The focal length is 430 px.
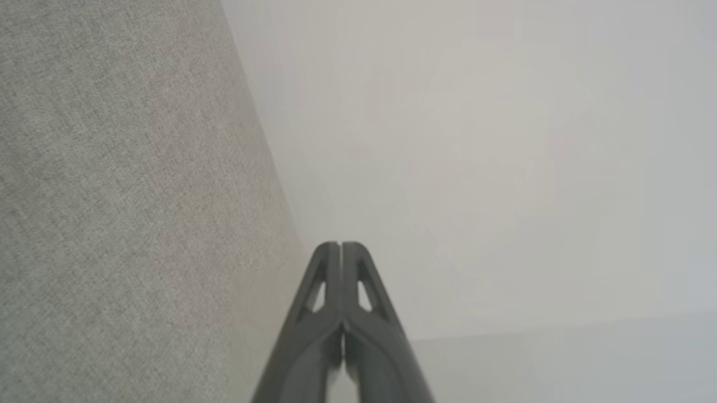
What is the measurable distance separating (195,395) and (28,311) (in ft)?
0.382

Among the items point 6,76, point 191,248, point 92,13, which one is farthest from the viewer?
point 191,248

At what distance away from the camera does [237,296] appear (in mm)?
300

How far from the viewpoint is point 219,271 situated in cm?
27.9

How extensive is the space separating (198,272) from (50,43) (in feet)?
0.464

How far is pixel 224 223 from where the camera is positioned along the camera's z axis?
0.967ft

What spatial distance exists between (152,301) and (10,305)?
7.2 cm

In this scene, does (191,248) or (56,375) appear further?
(191,248)

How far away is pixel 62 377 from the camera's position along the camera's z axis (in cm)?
16.1

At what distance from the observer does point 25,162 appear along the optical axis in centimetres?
15.3

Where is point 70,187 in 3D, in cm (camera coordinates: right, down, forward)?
(-11.8, -0.6, 17.2)

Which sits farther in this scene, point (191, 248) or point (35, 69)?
point (191, 248)

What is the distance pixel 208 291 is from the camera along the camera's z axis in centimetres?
26.3

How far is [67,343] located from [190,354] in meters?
0.082

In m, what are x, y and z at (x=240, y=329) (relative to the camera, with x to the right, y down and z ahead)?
(-0.081, 0.087, 0.297)

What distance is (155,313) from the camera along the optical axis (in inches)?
8.43

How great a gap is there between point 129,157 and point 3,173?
0.216 ft

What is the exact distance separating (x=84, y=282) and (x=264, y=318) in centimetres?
18.2

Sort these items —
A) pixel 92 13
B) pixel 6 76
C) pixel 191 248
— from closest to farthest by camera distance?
pixel 6 76 → pixel 92 13 → pixel 191 248

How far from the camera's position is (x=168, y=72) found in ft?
0.833

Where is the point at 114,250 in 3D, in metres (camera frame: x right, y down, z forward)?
(-0.110, 0.022, 0.192)

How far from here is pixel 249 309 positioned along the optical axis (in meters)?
0.318

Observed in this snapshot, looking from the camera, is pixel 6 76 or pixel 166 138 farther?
pixel 166 138
